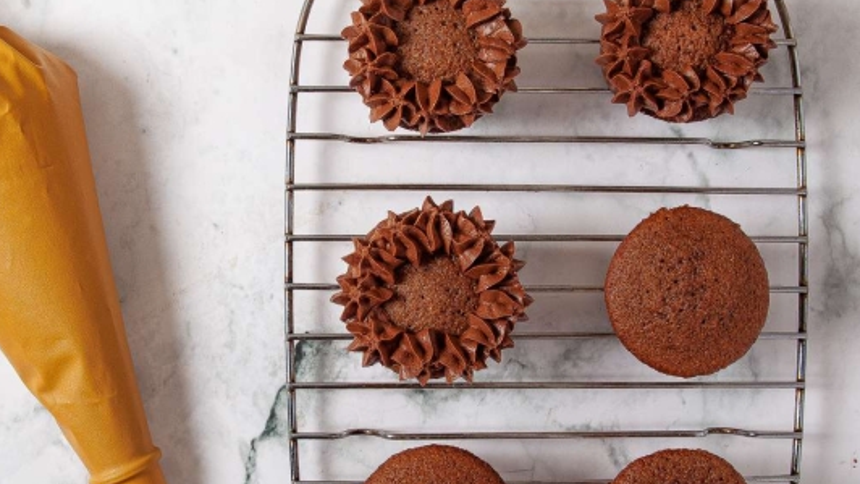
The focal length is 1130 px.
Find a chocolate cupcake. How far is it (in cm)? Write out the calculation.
Location: (432, 293)
Edges: (333, 301), (519, 282)
Size in pixels = sqrt((519 - 333)**2 + (301 - 282)**2) = 187 px
Real size ~ 7.0 cm
Depth = focal length * real size / size in pixels = 1130 * 7.0 / 187 = 42.3 cm
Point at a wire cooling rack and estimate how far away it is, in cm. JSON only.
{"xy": [524, 387], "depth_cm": 46.0}
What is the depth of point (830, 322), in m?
0.476
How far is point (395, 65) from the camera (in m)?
0.434
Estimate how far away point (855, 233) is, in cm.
47.5
